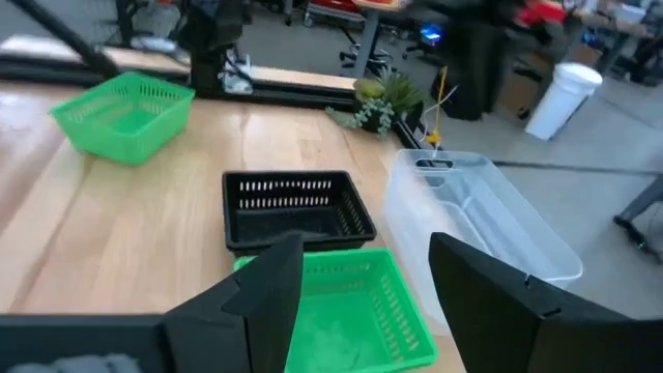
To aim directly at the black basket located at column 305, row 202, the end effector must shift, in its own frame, down.
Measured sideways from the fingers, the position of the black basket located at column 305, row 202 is 4.7 centimeters to the left.
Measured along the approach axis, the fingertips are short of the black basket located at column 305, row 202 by 30.2 centimeters.
